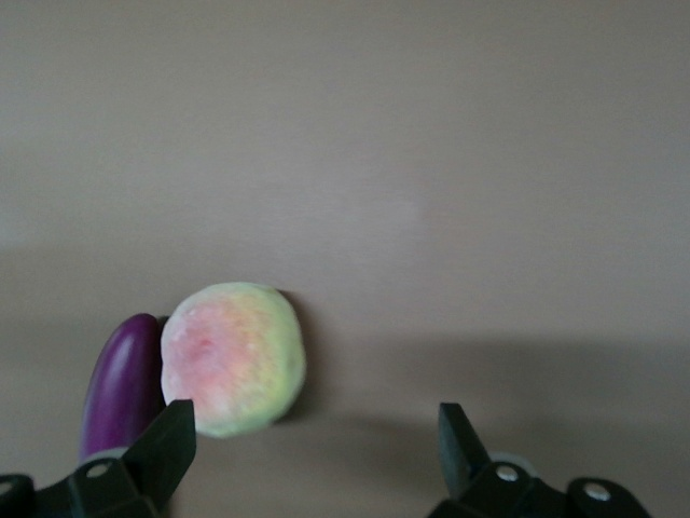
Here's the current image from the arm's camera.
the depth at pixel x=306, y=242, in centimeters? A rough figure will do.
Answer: 25 centimeters
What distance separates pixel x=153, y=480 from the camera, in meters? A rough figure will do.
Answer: 0.12 meters
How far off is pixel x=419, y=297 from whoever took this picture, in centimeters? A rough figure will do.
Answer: 24 centimeters
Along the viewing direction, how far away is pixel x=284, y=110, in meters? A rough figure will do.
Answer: 0.26 meters
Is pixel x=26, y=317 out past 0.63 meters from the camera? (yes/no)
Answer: no
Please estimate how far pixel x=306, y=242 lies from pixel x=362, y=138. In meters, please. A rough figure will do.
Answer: 0.07 meters
